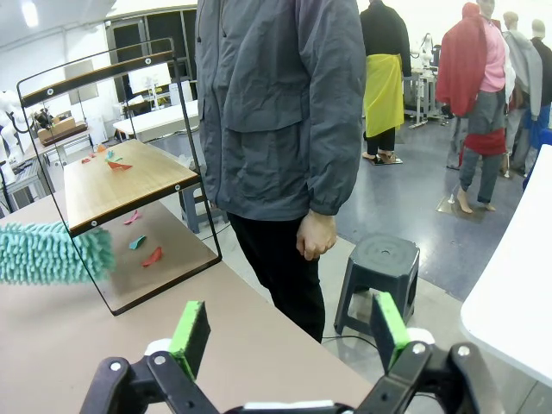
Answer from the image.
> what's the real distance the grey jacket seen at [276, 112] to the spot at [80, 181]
about 39.3cm
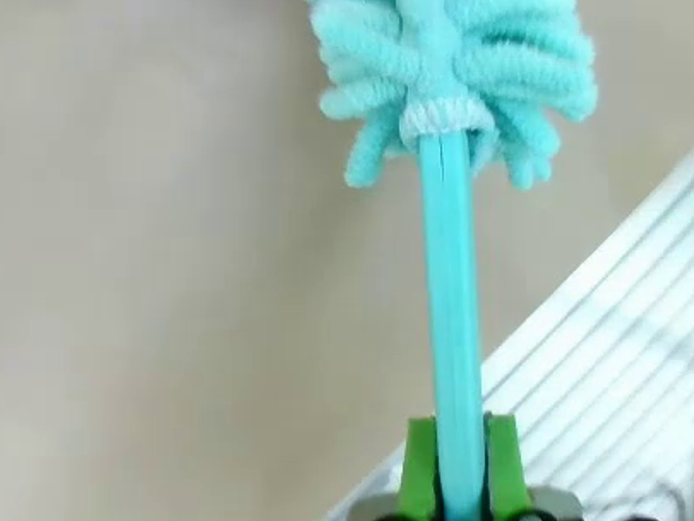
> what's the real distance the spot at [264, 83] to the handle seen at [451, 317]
about 21.9cm
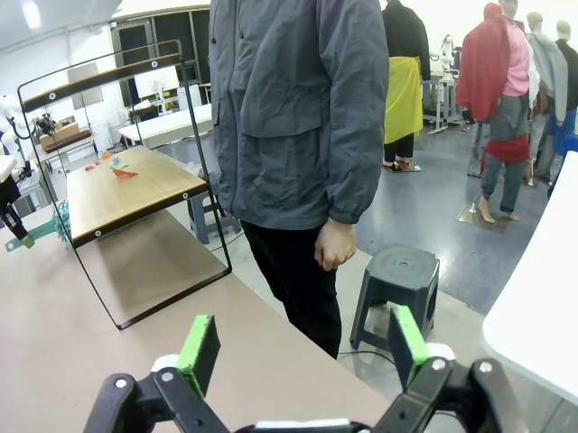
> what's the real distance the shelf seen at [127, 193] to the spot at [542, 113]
about 300.8cm
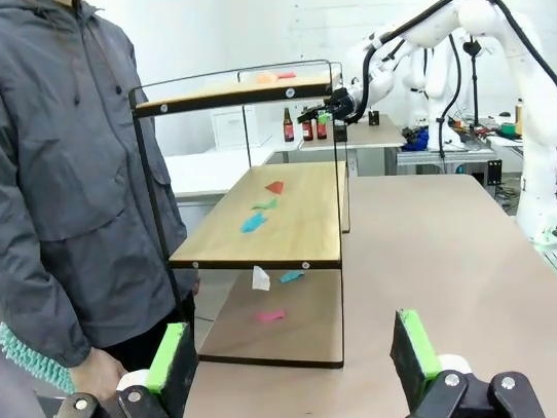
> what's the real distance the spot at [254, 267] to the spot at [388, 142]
about 179.1cm
